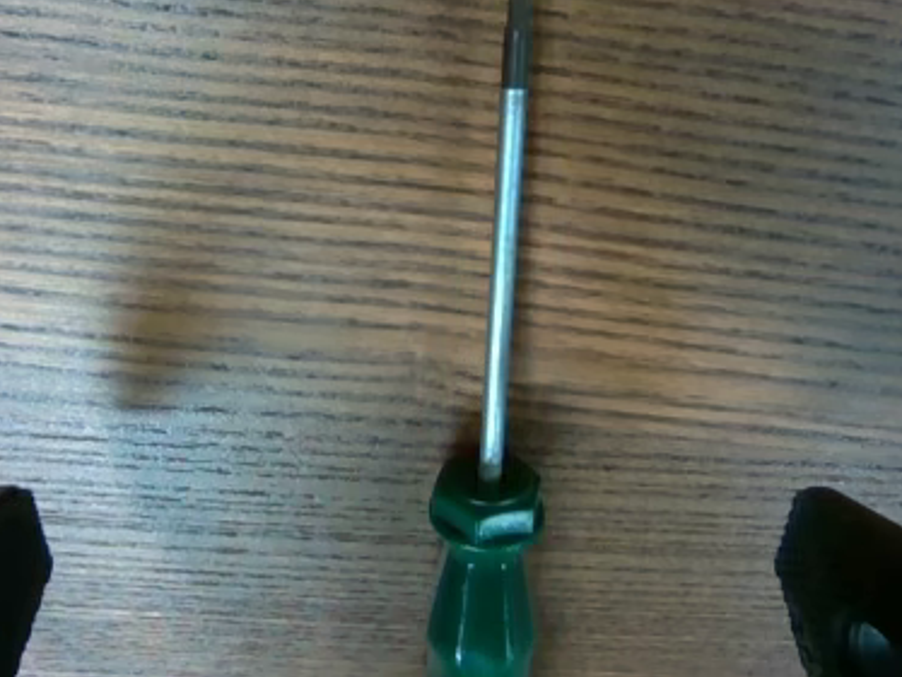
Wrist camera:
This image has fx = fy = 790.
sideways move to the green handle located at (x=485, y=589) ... Right: 0.4 in
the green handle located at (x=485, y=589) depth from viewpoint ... 4.2 in
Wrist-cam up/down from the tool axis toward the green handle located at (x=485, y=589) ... Down
